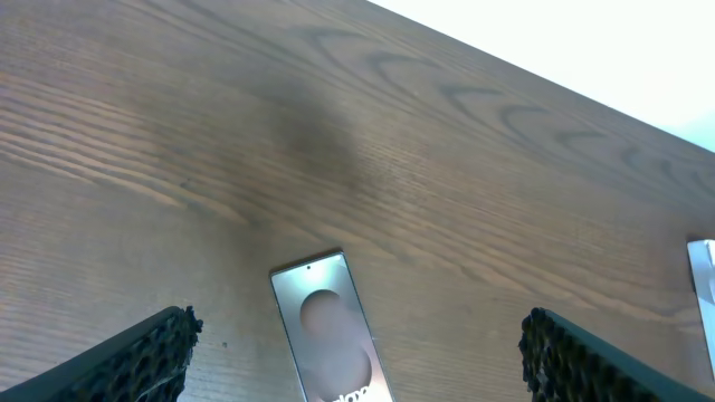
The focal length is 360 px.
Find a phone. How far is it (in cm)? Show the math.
Location: (341, 374)
Edges: (292, 350), (367, 325)
Size in the image = sqrt((367 - 292)**2 + (350 - 325)**2) = 79 px
True size ~ 7.4 cm
Depth = focal length * true size / size in the image = 360 * 7.4 / 79 = 33.7 cm
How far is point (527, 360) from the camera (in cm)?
9.9
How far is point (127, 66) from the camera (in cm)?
36.3
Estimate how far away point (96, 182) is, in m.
0.320
